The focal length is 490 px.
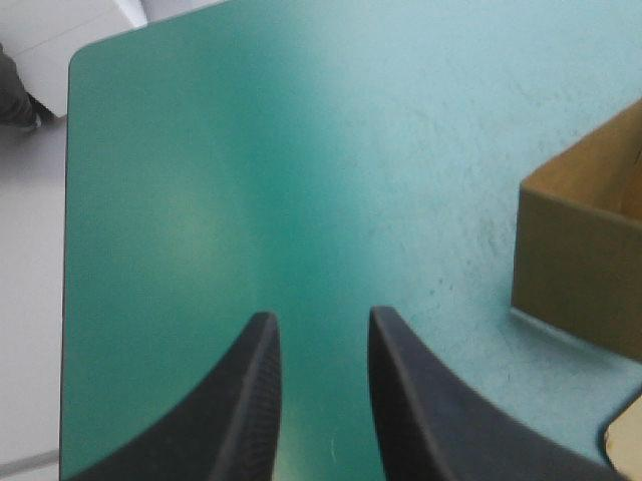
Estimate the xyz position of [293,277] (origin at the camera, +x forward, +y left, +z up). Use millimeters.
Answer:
(467, 22, -58)

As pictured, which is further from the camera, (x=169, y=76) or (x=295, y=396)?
(x=169, y=76)

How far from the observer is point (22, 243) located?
4.698 feet

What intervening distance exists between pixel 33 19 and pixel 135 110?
94.4 cm

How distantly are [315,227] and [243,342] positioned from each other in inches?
15.11

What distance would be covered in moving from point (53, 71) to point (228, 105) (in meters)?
1.129

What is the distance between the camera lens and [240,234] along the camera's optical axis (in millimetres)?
497

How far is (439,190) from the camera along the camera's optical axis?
0.470 m

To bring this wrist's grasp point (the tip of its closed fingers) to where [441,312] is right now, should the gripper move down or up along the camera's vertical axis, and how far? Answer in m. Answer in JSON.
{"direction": "down", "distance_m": 0.051}

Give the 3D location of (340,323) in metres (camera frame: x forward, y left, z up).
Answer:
(0.440, -0.021, -0.096)

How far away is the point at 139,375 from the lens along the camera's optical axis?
18.10 inches

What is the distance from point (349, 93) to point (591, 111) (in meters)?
0.234

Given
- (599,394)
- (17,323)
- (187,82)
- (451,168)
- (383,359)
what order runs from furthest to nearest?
(17,323) → (187,82) → (451,168) → (599,394) → (383,359)

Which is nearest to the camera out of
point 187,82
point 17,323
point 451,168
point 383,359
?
point 383,359

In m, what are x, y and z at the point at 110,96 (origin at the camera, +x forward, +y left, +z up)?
(0.613, 0.253, 0.147)

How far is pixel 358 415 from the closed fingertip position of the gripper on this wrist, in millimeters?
317

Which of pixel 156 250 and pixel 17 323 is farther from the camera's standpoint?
pixel 17 323

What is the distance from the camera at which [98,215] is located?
0.543 m

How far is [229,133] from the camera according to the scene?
55.2 centimetres

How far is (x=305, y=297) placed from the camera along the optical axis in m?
0.457

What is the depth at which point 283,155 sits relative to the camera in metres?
0.525

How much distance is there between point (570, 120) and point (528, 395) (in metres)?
0.254

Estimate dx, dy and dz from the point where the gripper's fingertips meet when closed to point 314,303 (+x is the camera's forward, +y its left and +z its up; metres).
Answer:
(0.332, 0.004, -0.048)

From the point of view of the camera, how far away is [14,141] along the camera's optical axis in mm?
1605

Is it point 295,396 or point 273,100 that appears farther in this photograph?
point 273,100

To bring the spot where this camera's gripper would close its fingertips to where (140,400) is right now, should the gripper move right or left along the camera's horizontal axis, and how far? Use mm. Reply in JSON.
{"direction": "left", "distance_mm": 160}

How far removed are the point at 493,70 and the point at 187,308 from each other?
0.388 meters
